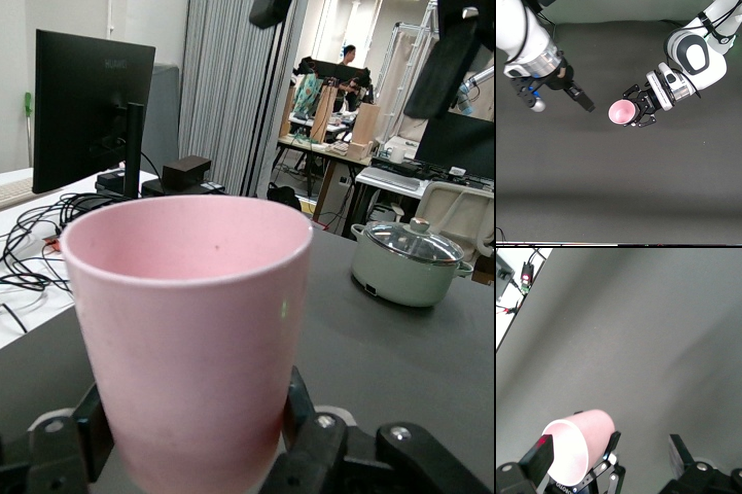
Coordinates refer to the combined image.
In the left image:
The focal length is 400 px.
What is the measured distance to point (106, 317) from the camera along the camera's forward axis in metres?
0.089

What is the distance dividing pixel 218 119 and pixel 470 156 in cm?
152.3

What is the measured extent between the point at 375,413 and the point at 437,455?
61.8cm

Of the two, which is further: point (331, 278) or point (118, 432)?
point (331, 278)

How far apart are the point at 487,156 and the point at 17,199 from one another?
8.101 ft

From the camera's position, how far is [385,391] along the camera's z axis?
706 mm

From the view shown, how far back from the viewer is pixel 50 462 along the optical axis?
3.50 inches

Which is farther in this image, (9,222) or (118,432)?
(9,222)

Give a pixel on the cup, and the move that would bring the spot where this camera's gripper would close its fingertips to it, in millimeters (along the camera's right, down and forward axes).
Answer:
(188,341), offset (5, -43, -75)

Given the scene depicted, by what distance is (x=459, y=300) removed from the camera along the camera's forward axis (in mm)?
1088

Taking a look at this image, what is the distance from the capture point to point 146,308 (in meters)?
0.084

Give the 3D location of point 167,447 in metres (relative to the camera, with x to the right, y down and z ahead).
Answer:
(-0.021, 0.054, 0.106)

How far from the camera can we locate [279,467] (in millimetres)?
87

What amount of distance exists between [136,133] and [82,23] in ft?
5.082

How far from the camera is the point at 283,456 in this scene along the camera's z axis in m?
0.092

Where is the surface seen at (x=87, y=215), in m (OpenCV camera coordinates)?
(-0.050, -0.010, 0.122)

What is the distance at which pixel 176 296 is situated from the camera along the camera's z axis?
0.270 feet

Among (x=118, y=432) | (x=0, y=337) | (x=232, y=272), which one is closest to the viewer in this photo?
(x=118, y=432)
